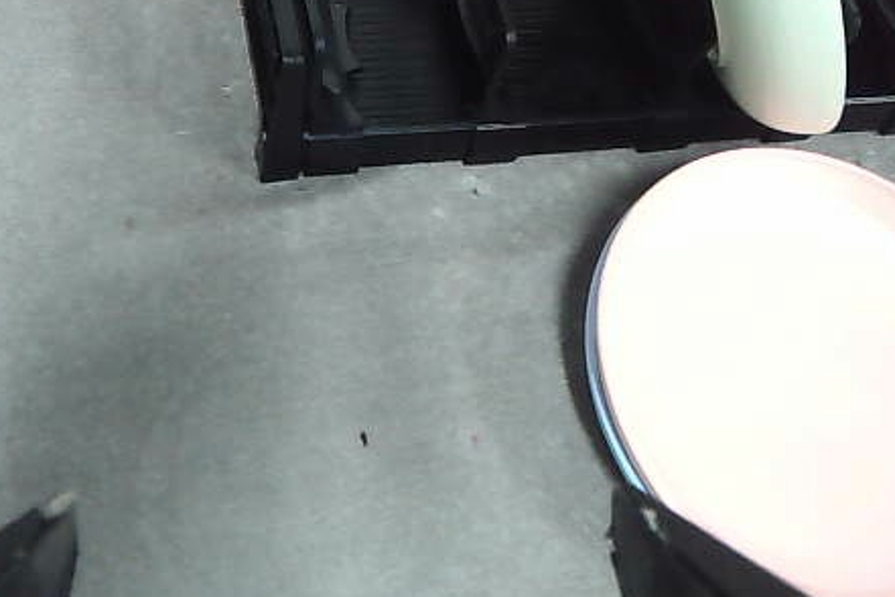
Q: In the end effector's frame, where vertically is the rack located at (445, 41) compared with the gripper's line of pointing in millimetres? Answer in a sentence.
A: In the tool frame, the up-or-down offset from the tool line to the rack located at (445, 41) is 33 mm up.
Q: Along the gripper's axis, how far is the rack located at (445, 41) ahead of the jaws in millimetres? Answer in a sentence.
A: Projected onto the approach axis, the distance from the fingertips to the rack located at (445, 41) comes to 324 mm.
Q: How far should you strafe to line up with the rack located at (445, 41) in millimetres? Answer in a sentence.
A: I need to move sideways to line up with the rack located at (445, 41), and the move is 43 mm right.
